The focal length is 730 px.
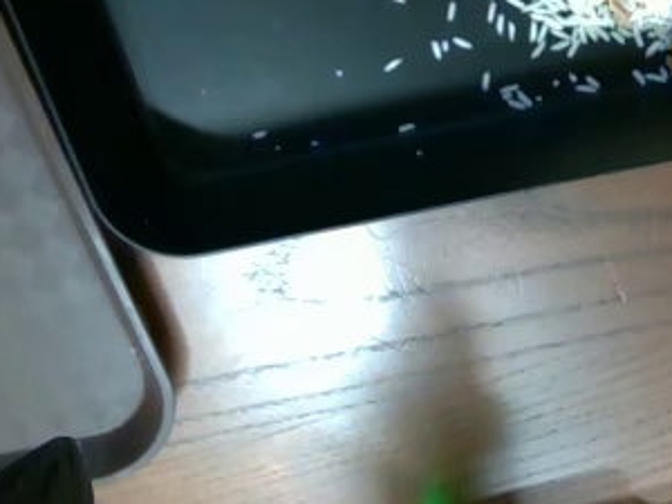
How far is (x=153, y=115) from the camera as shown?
24.6 centimetres

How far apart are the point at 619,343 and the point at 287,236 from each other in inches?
5.96

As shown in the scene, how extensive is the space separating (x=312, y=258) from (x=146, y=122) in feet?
0.252

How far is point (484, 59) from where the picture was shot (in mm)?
232

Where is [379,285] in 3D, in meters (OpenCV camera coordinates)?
(0.017, 0.013, 0.279)

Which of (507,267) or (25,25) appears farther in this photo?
(507,267)

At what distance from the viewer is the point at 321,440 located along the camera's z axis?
0.319m

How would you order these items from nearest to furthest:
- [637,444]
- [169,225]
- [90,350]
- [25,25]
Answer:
[25,25], [169,225], [90,350], [637,444]

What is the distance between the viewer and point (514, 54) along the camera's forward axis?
9.08 inches

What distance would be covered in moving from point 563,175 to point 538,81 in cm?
4.1

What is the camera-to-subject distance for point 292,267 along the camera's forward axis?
276 millimetres

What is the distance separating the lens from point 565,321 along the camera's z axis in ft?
0.935

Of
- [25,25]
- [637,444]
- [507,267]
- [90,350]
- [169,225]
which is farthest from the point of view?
[637,444]

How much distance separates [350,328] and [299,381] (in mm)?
34

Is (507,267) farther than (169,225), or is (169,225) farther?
(507,267)

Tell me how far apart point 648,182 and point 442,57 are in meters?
0.090

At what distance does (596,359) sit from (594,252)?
0.169 feet

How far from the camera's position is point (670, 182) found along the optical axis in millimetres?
254

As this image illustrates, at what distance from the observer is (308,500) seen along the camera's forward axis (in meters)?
0.336

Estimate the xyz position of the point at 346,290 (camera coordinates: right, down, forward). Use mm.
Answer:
(4, 14, 281)

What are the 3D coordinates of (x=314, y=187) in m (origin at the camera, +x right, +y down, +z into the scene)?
(-0.007, -0.021, 0.240)

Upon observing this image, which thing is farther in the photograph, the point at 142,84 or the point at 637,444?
the point at 637,444

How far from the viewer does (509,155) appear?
8.92 inches
